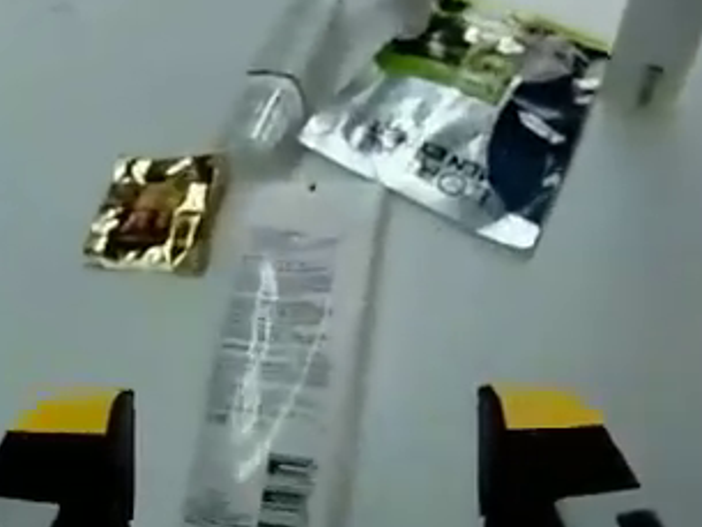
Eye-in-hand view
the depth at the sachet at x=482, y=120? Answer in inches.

about 8.6 inches

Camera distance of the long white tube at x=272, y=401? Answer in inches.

about 5.6 inches

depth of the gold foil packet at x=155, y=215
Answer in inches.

about 8.3 inches

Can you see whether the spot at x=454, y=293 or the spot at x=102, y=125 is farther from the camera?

the spot at x=102, y=125

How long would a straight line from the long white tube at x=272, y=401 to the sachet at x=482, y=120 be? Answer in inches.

about 6.2 inches

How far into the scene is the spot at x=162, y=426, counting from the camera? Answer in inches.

about 6.6 inches

